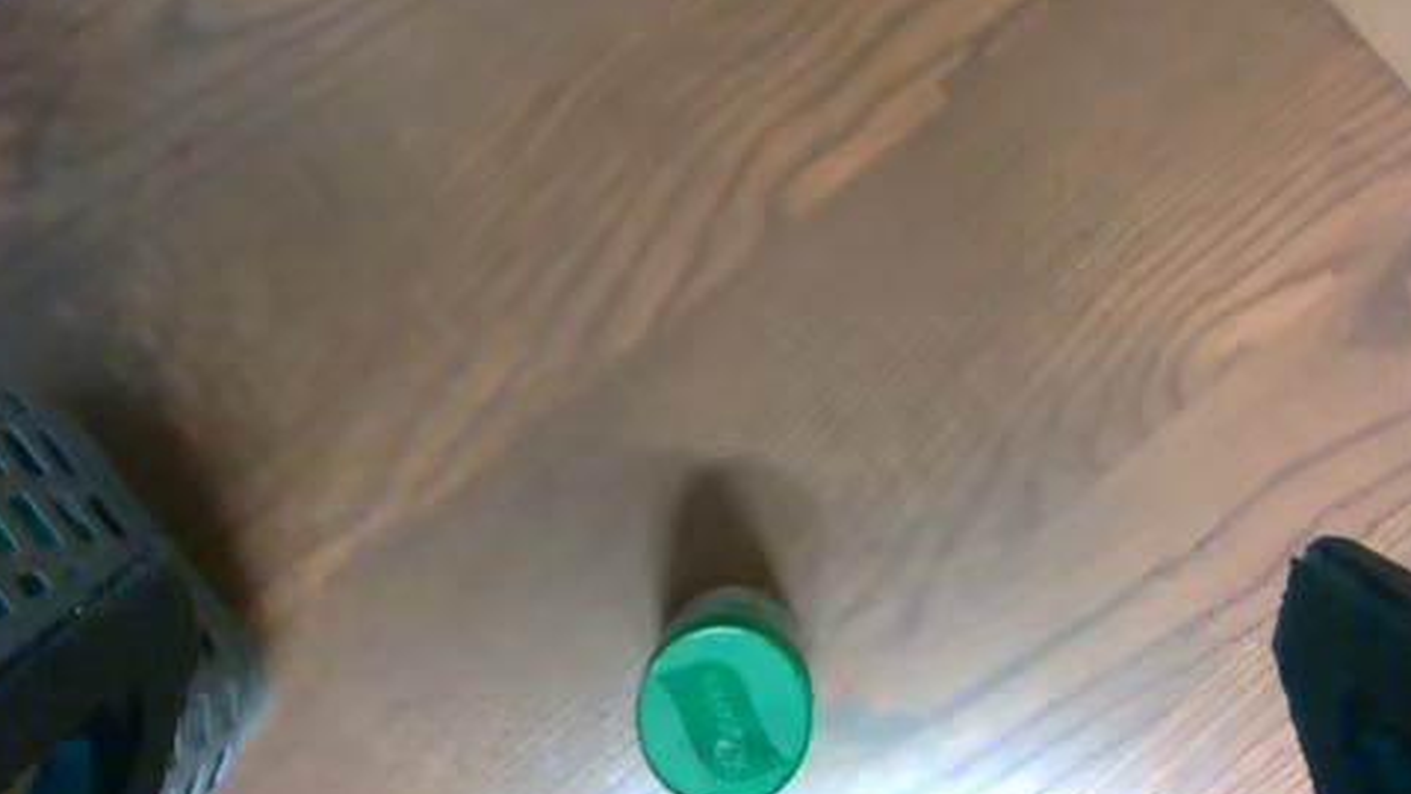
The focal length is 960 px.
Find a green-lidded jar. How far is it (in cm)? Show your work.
Position in the image: (721, 718)
Edge pixels: (639, 698), (813, 698)
Apparent size = 813 - 639 = 174 px
Real size: about 6.4 cm
Depth = focal length * real size / apparent size = 960 * 6.4 / 174 = 35.3 cm
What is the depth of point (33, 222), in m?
0.47
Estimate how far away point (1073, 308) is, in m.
0.45
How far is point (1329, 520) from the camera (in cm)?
43.5
